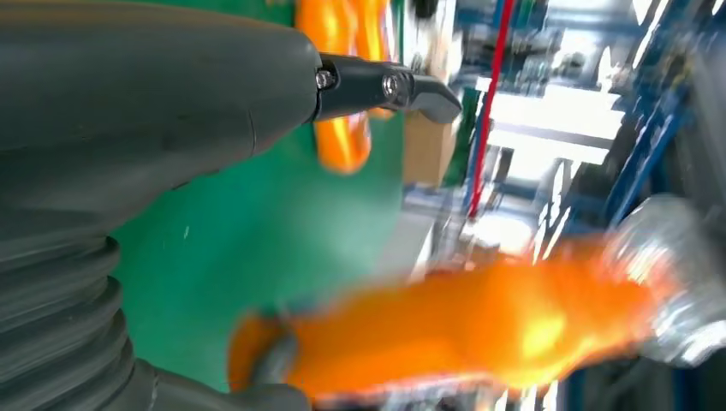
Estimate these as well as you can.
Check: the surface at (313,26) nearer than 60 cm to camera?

yes

